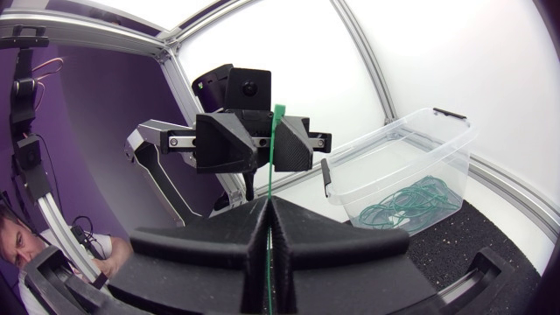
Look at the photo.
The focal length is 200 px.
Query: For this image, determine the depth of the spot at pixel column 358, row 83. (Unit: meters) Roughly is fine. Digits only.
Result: 0.72
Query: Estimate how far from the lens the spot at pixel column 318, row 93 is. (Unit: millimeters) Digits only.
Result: 743
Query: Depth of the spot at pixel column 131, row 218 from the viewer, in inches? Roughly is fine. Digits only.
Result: 47
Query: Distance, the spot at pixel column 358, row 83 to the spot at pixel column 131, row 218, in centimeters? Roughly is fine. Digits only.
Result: 172
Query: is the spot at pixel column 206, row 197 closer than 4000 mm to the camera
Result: yep
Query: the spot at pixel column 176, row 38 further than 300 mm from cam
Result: yep
